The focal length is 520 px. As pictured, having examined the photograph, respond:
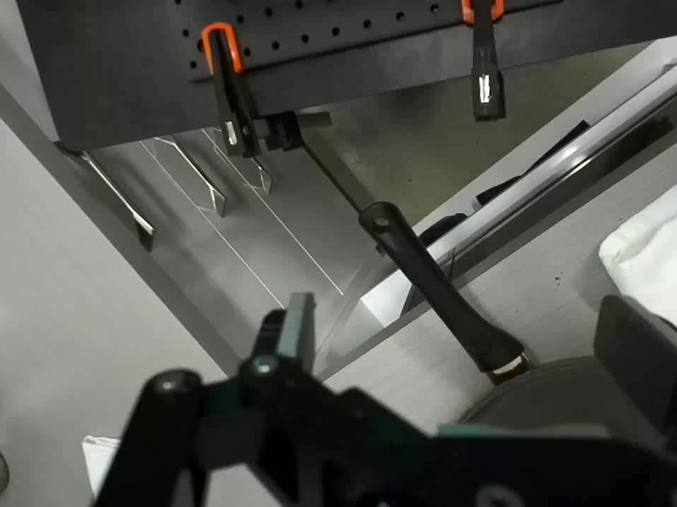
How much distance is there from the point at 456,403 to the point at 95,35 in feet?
1.664

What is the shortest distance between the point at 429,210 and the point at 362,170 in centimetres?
22.9

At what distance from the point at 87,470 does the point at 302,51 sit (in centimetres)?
63.7

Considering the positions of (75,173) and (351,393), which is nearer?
(351,393)

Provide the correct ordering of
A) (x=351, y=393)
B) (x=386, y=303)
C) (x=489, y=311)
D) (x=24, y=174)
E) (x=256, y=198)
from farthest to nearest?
(x=256, y=198) > (x=386, y=303) > (x=24, y=174) > (x=489, y=311) > (x=351, y=393)

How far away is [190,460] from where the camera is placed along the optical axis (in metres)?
0.088

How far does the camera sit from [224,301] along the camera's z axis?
807mm

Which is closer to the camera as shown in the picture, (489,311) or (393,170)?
(489,311)

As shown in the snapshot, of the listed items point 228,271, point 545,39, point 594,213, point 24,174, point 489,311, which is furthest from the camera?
point 228,271

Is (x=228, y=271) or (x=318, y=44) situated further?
(x=228, y=271)

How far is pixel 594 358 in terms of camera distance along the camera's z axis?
1.424 ft

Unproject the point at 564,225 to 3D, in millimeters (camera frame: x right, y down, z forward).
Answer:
(196, -24, 442)

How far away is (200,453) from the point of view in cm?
10.3

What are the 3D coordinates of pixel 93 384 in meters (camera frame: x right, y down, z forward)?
(-0.313, 0.168, 0.674)

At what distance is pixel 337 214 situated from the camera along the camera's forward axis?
4.524ft

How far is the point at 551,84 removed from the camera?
129.0cm

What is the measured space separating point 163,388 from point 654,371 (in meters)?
0.118

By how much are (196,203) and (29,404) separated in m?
0.388

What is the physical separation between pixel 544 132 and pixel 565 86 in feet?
0.733

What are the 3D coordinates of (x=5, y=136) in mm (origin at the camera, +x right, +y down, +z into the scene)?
(-369, -130, 590)

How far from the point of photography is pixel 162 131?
52.1 centimetres

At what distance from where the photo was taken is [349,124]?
1.485 metres

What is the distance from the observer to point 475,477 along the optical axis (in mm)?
75
